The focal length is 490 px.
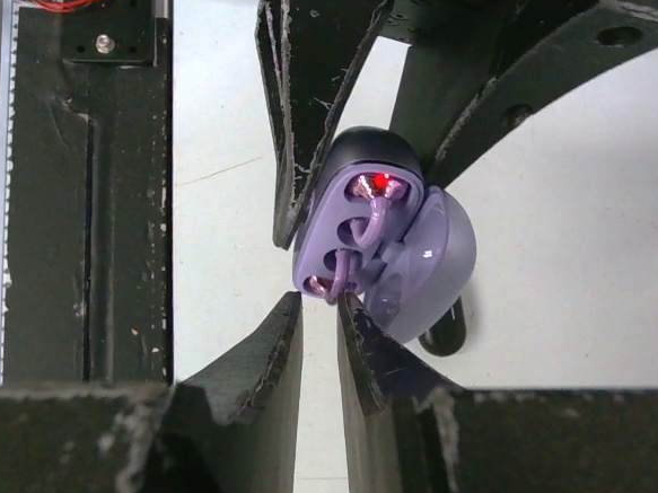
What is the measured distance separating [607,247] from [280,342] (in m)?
0.416

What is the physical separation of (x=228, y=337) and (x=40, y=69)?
26.1 cm

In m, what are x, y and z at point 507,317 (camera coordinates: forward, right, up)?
(0.410, 0.150, -0.060)

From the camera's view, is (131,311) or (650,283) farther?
(650,283)

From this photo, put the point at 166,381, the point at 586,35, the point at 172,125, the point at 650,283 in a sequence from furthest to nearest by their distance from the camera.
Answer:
the point at 650,283, the point at 172,125, the point at 166,381, the point at 586,35

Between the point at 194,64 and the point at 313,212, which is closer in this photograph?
the point at 313,212

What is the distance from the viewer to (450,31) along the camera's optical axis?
0.470 feet

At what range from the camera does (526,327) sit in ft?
1.350

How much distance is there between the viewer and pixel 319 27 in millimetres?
101

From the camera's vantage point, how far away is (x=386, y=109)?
414mm

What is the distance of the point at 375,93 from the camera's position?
41.4 centimetres

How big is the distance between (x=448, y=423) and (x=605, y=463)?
0.41 inches

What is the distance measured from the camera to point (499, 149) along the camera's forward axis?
1.389ft

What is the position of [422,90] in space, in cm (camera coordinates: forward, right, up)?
(15.4, 3.0, 4.9)

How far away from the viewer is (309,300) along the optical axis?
392mm

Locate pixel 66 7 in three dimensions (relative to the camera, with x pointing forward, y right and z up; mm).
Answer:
(381, -211, 191)

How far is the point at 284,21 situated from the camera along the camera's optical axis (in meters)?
0.100

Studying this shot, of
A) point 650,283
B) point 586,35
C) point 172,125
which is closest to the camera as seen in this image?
point 586,35

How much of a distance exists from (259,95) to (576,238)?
0.299 meters

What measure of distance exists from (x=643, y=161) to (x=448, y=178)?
39.0cm

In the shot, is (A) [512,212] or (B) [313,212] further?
(A) [512,212]

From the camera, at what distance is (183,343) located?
0.377 meters

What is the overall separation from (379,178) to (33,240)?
33.9 centimetres
